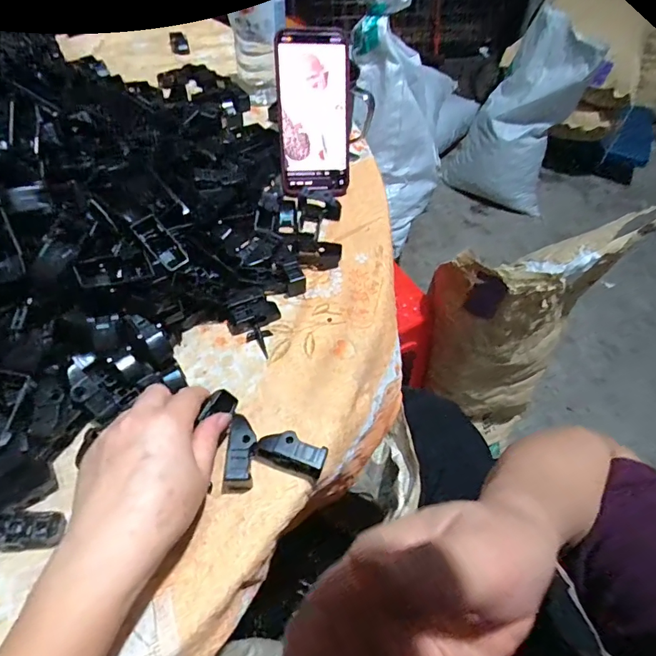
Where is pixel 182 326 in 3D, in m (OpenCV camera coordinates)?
(-0.126, -0.001, 0.381)

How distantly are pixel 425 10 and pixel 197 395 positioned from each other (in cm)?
190.9

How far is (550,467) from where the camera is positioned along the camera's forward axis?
0.272 meters

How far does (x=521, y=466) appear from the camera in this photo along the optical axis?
10.26 inches

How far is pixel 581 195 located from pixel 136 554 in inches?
51.06

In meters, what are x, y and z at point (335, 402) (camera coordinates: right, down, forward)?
(0.006, 0.061, 0.355)

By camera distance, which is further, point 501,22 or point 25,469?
point 501,22

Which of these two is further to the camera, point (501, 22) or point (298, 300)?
point (501, 22)

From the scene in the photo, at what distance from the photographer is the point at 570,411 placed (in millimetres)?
1112

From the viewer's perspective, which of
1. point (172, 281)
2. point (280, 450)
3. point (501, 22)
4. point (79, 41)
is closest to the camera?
point (280, 450)

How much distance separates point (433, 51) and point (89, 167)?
1.773 metres

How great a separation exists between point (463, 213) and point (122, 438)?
128.9cm

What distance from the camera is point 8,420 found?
0.284 metres

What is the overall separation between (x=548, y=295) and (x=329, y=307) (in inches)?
16.08

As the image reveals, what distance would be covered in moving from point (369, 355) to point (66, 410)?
0.774 feet

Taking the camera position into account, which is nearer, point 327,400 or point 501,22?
point 327,400

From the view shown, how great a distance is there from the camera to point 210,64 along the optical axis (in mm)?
628

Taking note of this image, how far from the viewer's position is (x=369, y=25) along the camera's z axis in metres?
0.809

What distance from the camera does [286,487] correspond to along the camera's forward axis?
1.034ft

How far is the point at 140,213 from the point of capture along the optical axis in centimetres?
35.9

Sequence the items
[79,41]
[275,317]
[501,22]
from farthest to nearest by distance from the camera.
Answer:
[501,22] → [79,41] → [275,317]

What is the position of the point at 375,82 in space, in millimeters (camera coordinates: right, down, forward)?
(93, -485, 864)

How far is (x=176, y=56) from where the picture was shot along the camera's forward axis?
2.126 ft
